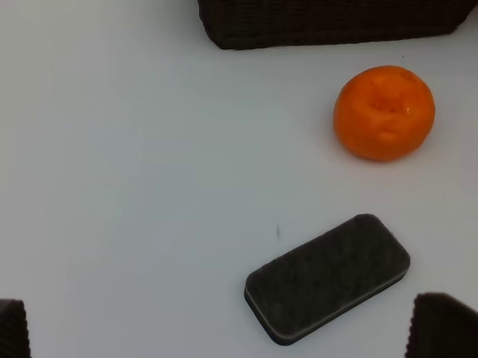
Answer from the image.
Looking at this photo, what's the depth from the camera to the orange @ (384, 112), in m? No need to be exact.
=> Its depth is about 0.42 meters.
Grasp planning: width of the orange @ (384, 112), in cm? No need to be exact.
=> Approximately 7 centimeters.
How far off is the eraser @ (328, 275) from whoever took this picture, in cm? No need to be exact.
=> It's roughly 38 centimeters from the lens.
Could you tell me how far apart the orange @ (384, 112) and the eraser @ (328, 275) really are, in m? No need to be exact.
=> approx 0.13 meters
